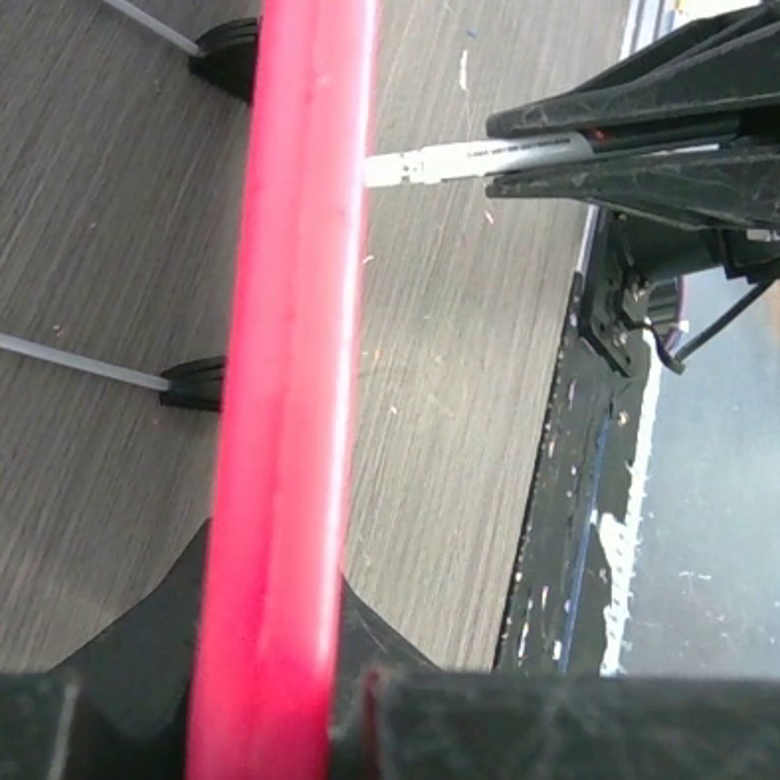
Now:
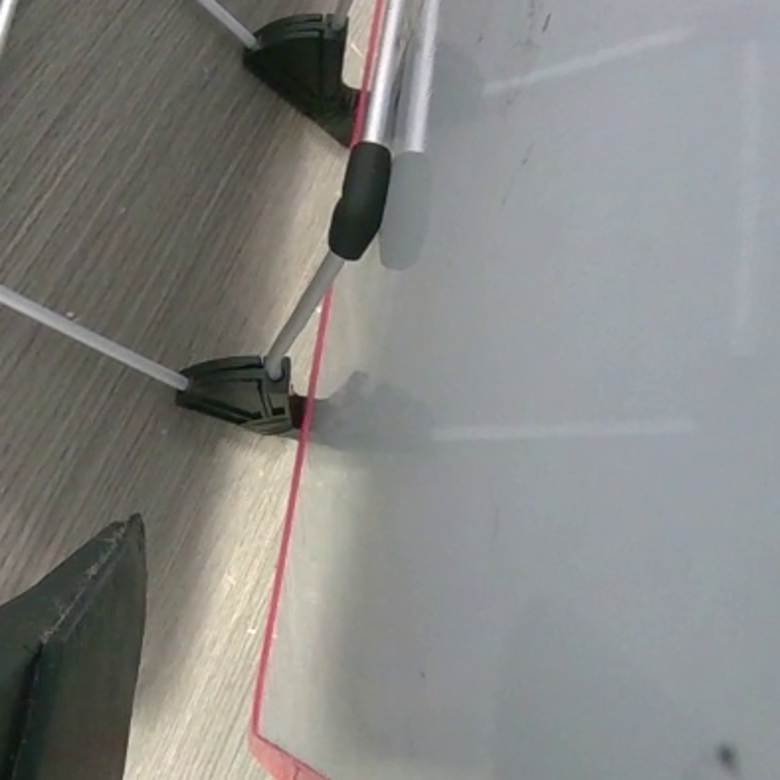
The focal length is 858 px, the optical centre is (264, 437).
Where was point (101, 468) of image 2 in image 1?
[102, 461]
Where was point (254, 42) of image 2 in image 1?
[197, 50]
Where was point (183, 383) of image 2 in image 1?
[164, 384]
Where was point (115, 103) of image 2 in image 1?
[75, 127]
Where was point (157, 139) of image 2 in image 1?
[117, 154]
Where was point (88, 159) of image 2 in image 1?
[55, 182]
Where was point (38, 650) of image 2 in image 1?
on the gripper
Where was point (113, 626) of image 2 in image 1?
on the gripper
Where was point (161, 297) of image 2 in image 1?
[138, 300]
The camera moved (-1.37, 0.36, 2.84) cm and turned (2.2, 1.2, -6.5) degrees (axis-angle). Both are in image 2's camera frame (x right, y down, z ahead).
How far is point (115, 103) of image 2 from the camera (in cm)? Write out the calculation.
In image 1: (75, 127)
Lens distortion: small
Without the rotation = (75, 127) rotated by (-2.2, -1.2, 6.5) degrees = (93, 142)
Shift in y = 142 − 103 = 39 px
Pixels from centre = 142 − 437 = -295 px
Depth = (focal length × move down − pixels from centre × move ahead) / shift = (858 × 0.36 − (-295) × 2.84) / 39 = (308.88 − (-837.8)) / 39 = 1146.68 / 39 = 29.4 cm
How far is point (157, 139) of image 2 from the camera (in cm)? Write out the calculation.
In image 1: (117, 154)
Lens distortion: small
Without the rotation = (117, 154) rotated by (-2.2, -1.2, 6.5) degrees = (131, 174)
Shift in y = 174 − 139 = 35 px
Pixels from centre = 174 − 437 = -263 px
Depth = (focal length × move down − pixels from centre × move ahead) / shift = (858 × 0.36 − (-263) × 2.84) / 35 = (308.88 − (-746.92)) / 35 = 1055.8 / 35 = 30.2 cm
